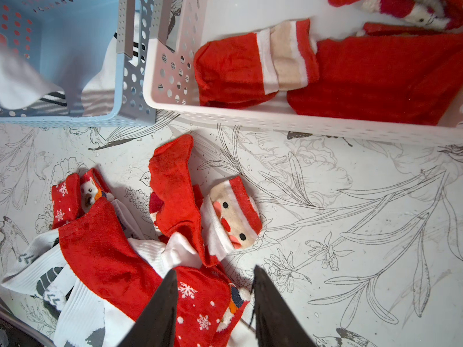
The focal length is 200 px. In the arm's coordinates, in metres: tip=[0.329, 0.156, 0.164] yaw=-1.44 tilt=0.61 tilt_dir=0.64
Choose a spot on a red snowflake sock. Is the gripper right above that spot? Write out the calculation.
Red snowflake sock: pixel (203, 312)
Spot straight below the gripper: (255, 224)
Gap right in the image ≈ -0.059 m
Gap up in the image ≈ -0.097 m
Image right, in the arm's axes = (cos(yaw), sin(yaw)) = (cos(-1.44), sin(-1.44)) = (0.130, -0.991)
Image up, in the arm's axes = (-sin(yaw), cos(yaw)) = (0.991, 0.130)
Move = gap right * image right + gap up * image up = -0.059 * (0.130, -0.991) + (-0.097) * (0.991, 0.130) = (-0.104, 0.046) m
New position = tip + move = (0.329, 0.156) + (-0.104, 0.046) = (0.225, 0.202) m
Length of the move = sqrt((-0.104)^2 + 0.046^2) = 0.114 m
Lined up (within 0.02 m)? 0.114 >= 0.02, so no
